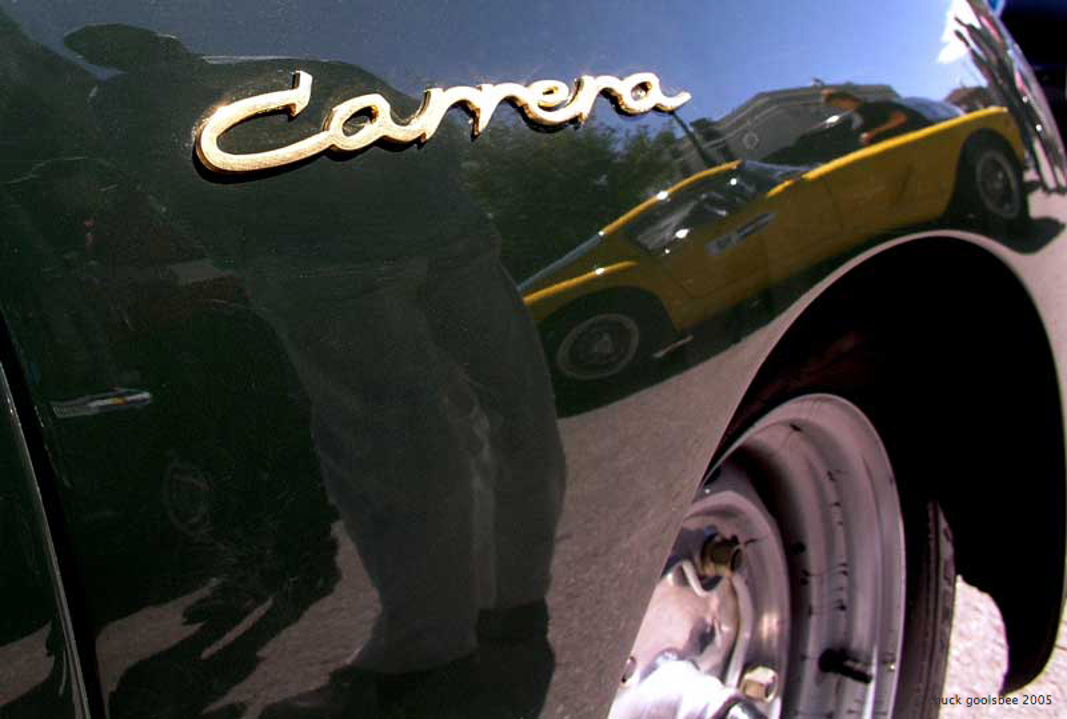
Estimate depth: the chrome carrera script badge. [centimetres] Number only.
47.8

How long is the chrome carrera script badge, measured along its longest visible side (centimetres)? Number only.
15.0

